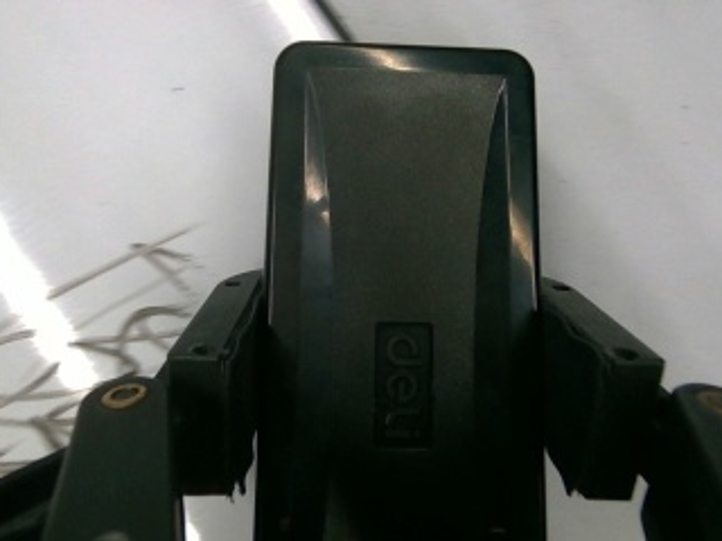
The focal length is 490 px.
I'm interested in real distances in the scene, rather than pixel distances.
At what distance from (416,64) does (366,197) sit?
0.081 feet

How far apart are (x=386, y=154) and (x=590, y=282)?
75 mm

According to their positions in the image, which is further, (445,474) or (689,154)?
(689,154)

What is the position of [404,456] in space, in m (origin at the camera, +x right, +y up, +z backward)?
(0.006, -0.027, -0.070)

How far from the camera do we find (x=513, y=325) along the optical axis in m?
0.075

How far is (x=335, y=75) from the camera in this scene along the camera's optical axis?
81mm

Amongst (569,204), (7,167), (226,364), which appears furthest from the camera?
(569,204)

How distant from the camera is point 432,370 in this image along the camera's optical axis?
0.073 metres

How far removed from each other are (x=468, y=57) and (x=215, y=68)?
65 mm

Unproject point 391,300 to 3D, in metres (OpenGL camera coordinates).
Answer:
(0.005, -0.005, -0.074)

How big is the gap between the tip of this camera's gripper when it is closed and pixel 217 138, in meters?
0.054

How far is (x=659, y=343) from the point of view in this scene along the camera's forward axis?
0.418 feet

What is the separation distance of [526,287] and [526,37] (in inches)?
3.47

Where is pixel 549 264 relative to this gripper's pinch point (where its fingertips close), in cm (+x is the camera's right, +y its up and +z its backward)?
(4.4, 0.8, -1.3)

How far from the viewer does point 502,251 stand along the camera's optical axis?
0.254ft

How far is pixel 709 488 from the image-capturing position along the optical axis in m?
0.051

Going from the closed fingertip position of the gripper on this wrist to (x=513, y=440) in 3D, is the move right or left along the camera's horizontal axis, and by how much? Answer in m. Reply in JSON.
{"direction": "right", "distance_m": 0.018}

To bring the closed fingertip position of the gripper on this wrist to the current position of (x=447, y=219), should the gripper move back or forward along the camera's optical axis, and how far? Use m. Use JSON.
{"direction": "back", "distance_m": 0.035}

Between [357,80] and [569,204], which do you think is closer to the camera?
[357,80]

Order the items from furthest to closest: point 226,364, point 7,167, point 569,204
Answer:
point 569,204 > point 7,167 > point 226,364

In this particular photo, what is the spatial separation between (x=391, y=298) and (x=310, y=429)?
23 millimetres

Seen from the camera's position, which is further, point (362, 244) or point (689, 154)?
point (689, 154)

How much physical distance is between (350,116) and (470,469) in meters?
0.058

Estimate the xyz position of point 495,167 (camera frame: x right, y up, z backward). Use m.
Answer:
(0.021, 0.017, -0.080)

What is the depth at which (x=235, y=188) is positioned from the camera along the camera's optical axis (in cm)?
11.4

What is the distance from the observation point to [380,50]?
8.3 cm

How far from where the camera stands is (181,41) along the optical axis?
0.384 feet
